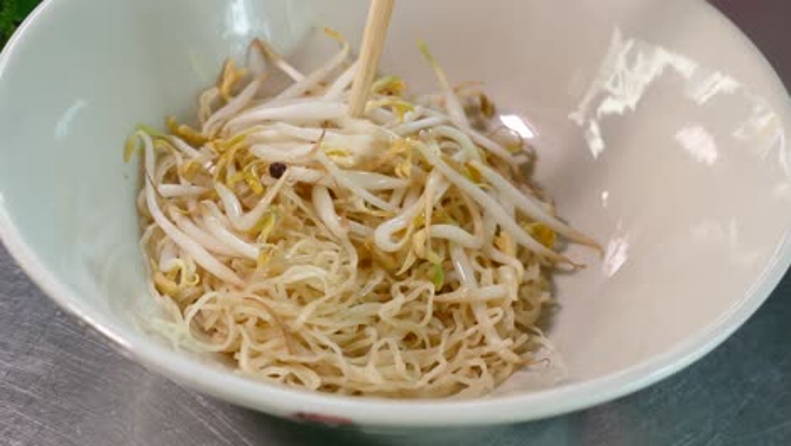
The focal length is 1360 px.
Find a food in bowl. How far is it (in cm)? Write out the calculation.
Position in the image: (347, 233)
Edges: (127, 156), (550, 288)
Span in pixels = sqrt((550 - 127)^2 + (288 - 156)^2) = 443 px
True span: about 11.5 cm
Depth = focal length * true span / span in pixels = 1360 * 11.5 / 443 = 35.3 cm
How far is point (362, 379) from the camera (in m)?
0.325
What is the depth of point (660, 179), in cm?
36.5
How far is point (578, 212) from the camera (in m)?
0.389
